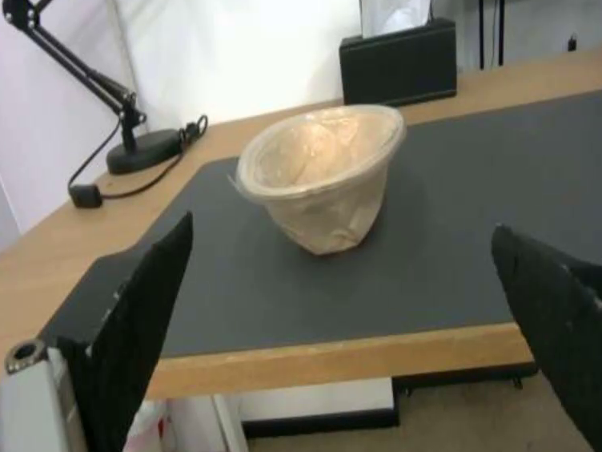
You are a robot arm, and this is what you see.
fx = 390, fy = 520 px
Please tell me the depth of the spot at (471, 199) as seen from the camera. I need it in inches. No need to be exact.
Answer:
15 inches
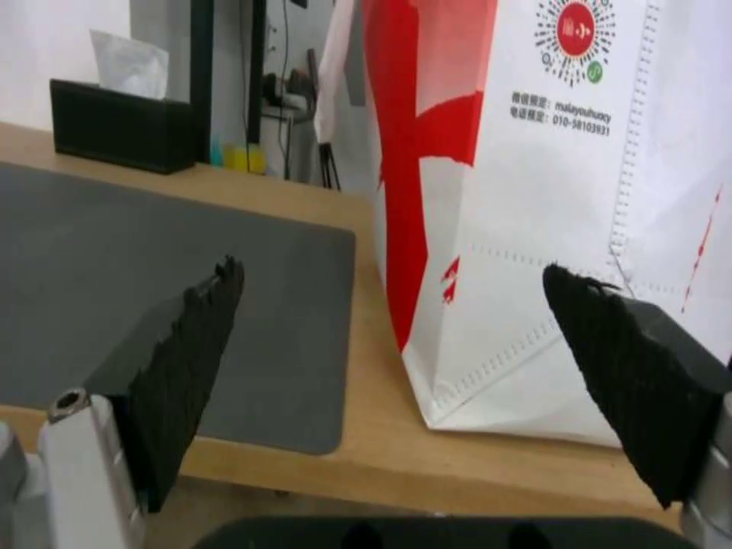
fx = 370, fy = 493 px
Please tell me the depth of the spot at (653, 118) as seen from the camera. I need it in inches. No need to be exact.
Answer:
8 inches
